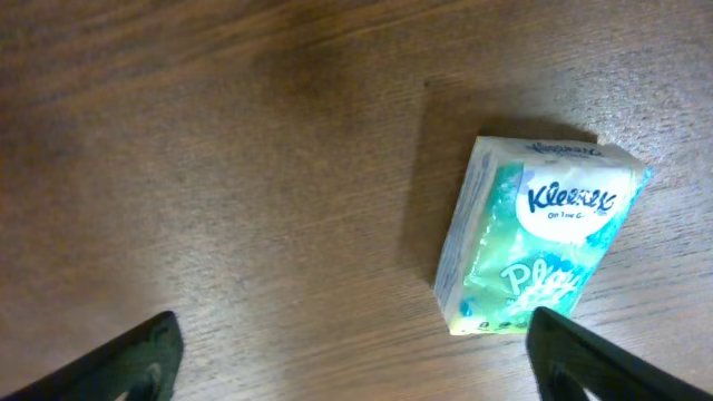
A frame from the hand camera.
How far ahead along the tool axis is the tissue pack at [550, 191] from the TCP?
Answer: 30 millimetres
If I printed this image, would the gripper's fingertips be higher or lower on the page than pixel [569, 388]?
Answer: higher
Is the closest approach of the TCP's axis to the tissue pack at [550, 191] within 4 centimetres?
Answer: no
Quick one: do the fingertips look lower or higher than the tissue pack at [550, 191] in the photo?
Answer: lower
